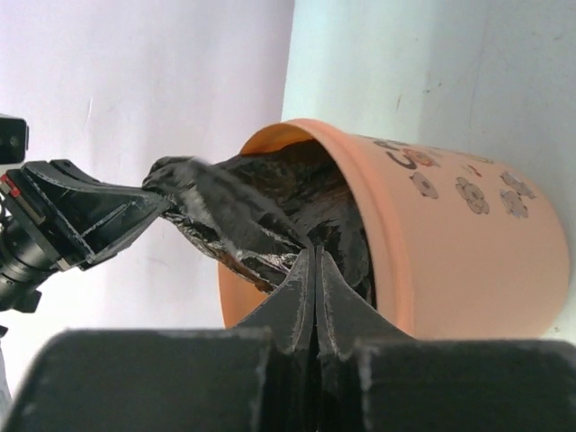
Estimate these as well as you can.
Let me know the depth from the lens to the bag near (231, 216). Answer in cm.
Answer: Its depth is about 27.0 cm.
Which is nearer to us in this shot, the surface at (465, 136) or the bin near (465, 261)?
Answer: The bin near (465, 261) is closer.
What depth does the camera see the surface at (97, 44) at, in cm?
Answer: 65.0 cm, roughly.
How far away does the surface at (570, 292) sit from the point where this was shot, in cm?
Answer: That's 32.4 cm.
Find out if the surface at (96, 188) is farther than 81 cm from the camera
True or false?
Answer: false
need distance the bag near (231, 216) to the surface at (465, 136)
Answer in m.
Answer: 0.288 m
